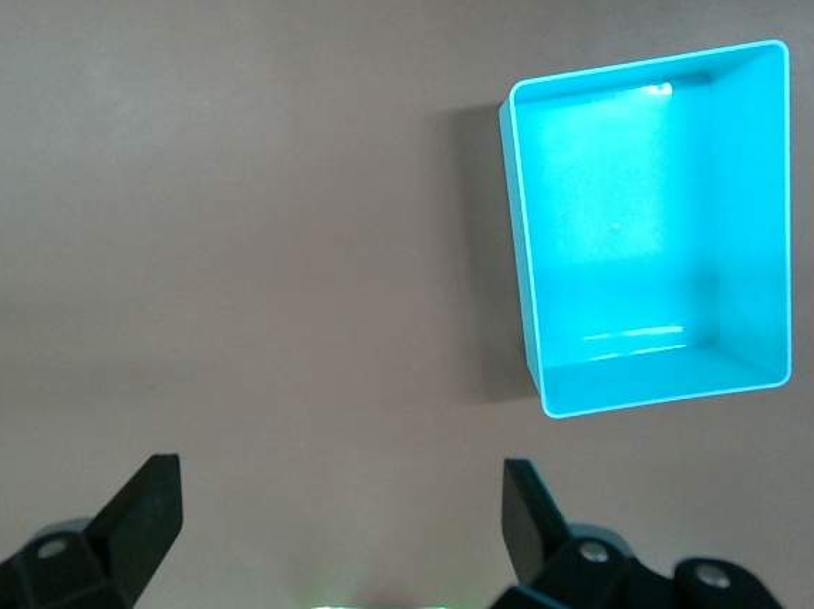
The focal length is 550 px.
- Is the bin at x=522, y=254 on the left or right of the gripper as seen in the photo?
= right
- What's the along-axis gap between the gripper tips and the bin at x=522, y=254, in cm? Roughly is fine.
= 38
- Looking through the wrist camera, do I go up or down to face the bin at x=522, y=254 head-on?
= up
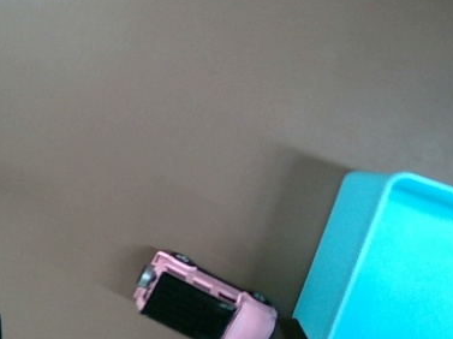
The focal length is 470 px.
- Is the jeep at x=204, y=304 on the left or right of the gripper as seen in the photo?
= right
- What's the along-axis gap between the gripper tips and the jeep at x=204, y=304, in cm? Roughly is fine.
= 21
